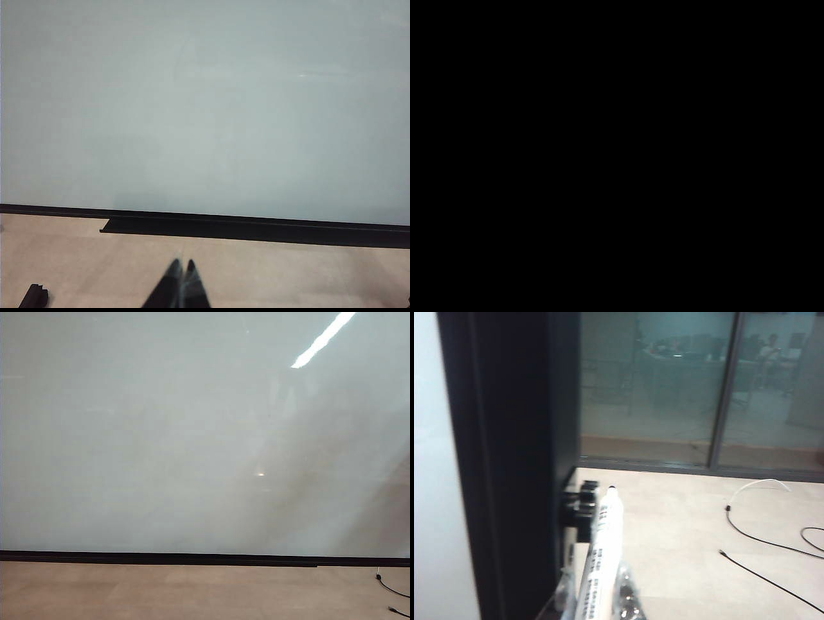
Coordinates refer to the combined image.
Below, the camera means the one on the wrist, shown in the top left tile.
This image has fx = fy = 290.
How far ahead of the fingertips is the whiteboard at (205, 96), measured along the gripper's pointing direction? -> 44.1 centimetres
